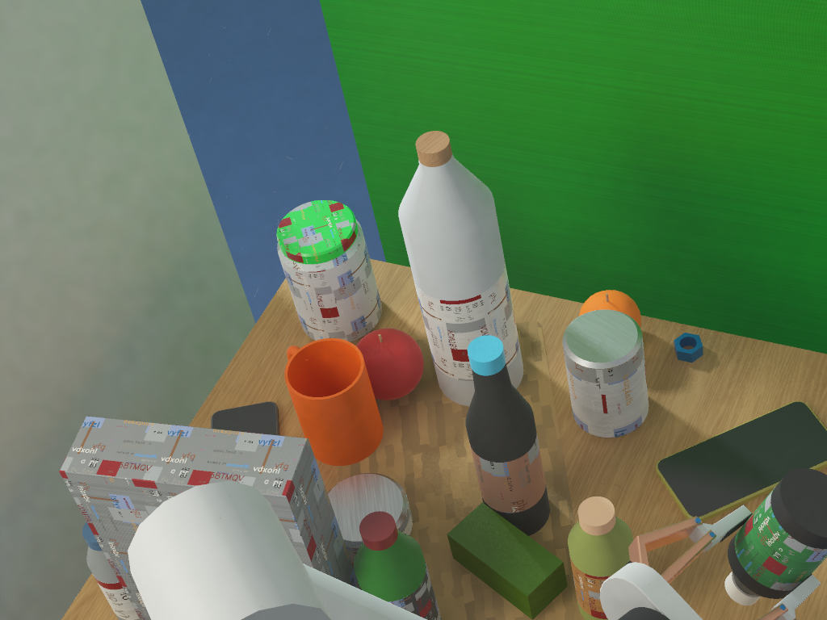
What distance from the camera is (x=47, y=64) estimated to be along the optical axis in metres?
1.465

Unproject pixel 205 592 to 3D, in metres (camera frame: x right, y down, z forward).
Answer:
(-0.120, 0.163, 0.890)

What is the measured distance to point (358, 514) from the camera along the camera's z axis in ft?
4.693

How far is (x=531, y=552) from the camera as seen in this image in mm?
1366

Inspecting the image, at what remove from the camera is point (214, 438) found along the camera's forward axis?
4.015 feet

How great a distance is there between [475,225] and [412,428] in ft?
0.843

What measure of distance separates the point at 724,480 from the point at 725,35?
0.427m

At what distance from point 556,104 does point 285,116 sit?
1607mm

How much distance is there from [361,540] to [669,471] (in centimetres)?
29.4

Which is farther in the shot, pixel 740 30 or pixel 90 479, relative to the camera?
pixel 740 30

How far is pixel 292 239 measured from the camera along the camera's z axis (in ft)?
5.099

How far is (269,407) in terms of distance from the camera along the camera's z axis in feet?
5.173

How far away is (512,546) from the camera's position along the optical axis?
4.505 feet

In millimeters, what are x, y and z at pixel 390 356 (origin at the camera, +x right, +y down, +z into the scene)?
(-23, 46, 1521)

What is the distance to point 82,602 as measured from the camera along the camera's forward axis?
57.43 inches

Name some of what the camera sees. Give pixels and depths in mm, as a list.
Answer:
- block (507,560): 1364 mm
- bottle (597,552): 1273 mm

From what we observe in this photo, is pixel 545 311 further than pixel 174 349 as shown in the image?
No

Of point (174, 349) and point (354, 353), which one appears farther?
point (174, 349)
